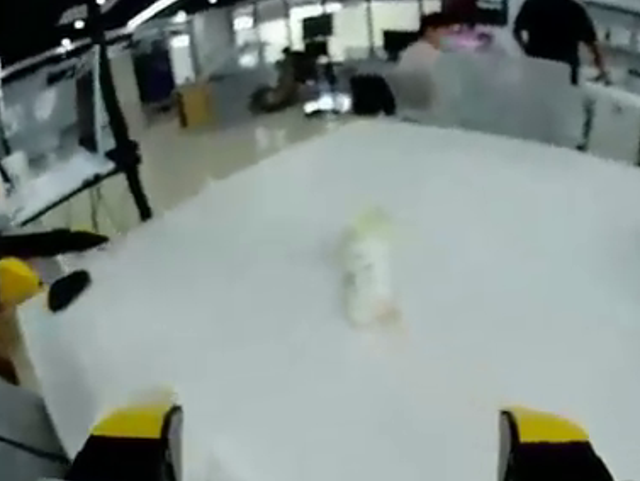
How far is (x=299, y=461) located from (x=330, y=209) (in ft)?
1.509

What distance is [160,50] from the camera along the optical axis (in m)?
4.773

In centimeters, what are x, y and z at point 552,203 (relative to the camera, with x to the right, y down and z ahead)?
(43.9, -7.5, 58.0)

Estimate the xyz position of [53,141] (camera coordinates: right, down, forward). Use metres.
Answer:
(-4.215, -1.589, 4.391)

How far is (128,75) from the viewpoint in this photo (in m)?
4.805

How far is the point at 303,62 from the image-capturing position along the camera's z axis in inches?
201.14

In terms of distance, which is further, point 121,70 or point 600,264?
point 121,70

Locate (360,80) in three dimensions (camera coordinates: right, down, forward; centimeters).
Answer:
(50.5, -205.3, 429.2)

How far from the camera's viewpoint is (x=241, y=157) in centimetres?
391.5

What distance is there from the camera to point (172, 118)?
5264 mm

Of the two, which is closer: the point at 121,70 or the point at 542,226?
the point at 542,226

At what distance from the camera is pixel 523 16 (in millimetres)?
1743

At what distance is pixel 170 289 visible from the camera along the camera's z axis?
19.63 inches

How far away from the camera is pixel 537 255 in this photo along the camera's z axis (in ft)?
1.480

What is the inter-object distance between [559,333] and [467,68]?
0.938 meters

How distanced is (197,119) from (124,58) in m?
1.736

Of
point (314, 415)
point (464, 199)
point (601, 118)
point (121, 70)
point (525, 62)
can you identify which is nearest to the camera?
point (314, 415)

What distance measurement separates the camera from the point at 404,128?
3.605 ft

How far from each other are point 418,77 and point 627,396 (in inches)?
83.65

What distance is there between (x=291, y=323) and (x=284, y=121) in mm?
5010

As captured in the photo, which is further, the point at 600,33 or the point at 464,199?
the point at 600,33

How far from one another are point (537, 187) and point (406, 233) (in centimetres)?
34.3

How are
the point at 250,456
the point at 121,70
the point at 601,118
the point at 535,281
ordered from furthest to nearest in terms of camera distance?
the point at 121,70
the point at 601,118
the point at 535,281
the point at 250,456
